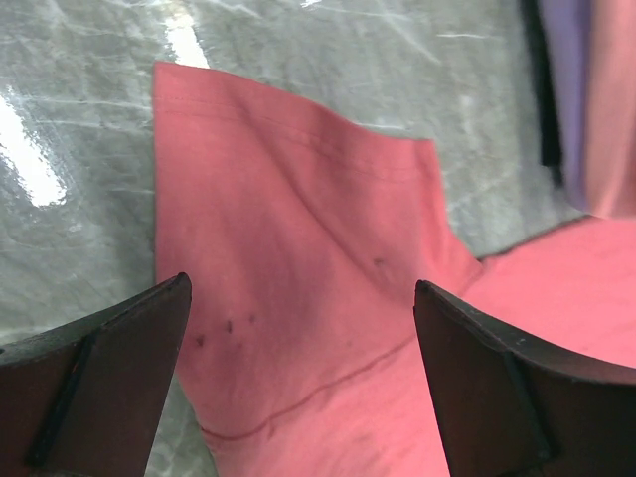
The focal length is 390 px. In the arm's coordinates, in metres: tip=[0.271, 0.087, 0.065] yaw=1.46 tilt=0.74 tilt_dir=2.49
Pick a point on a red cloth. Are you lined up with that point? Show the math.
Red cloth: at (301, 219)
Going straight down, the gripper lands at: (258, 248)
Error right in the image ≈ 0.024 m
Error up in the image ≈ 0.014 m
Image right, in the arm's axes = (cos(yaw), sin(yaw)) = (cos(1.46), sin(1.46)) = (0.111, 0.994)
Image up, in the arm's axes = (-sin(yaw), cos(yaw)) = (-0.994, 0.111)
Move = error right × image right + error up × image up = 0.024 × (0.111, 0.994) + 0.014 × (-0.994, 0.111) = (-0.011, 0.025) m
New position = tip + move = (0.271, 0.087) + (-0.011, 0.025) = (0.260, 0.112) m
Length of the move = √((-0.011)² + 0.025²) = 0.027 m
Lined up (within 0.02 m)? 0.027 ≥ 0.02, so no
